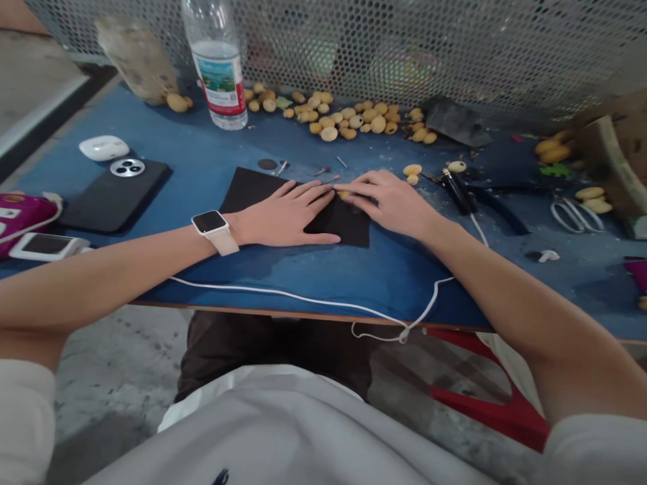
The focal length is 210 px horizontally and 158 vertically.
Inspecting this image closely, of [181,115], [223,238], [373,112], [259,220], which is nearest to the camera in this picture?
[223,238]

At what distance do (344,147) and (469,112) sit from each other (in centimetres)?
31.5

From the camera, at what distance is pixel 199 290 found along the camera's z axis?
23.6 centimetres

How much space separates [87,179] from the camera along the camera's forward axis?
0.260 m

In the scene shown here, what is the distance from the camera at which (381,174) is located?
1.028ft

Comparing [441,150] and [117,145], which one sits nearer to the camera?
[117,145]

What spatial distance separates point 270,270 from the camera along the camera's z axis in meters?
0.266

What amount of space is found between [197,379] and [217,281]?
1.112ft

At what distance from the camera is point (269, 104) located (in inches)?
15.95

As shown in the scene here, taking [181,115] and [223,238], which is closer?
[223,238]

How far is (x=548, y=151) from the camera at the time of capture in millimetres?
500

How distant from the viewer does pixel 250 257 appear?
0.265 m

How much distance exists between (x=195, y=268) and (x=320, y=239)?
0.169 meters

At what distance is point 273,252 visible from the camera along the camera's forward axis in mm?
278

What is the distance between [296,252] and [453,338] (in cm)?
129.6

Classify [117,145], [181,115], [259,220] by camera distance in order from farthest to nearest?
[181,115] → [117,145] → [259,220]

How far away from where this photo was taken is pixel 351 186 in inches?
12.22

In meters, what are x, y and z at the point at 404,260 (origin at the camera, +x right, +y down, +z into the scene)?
(0.116, 0.035, 0.326)

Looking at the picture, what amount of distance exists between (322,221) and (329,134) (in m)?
0.239

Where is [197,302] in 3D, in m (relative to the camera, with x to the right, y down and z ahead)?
(-0.154, 0.096, 0.235)

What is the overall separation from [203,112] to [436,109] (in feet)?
1.545

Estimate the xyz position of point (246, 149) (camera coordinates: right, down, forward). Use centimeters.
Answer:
(-13.8, -21.8, 36.1)
